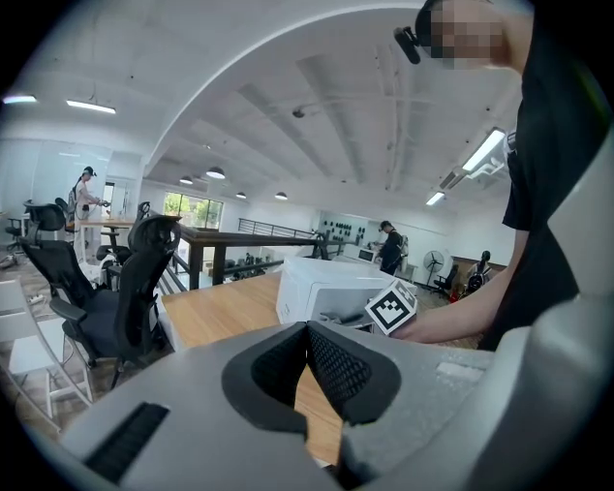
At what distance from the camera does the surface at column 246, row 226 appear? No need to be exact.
Around 684 cm.
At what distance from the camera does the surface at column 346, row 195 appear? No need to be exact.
Around 550 cm.
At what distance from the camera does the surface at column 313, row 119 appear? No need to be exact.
Around 283 cm.
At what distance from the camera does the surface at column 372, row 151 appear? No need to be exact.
Around 340 cm.
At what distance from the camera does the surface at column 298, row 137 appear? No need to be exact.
Around 361 cm.
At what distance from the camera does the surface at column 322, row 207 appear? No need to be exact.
Around 585 cm.
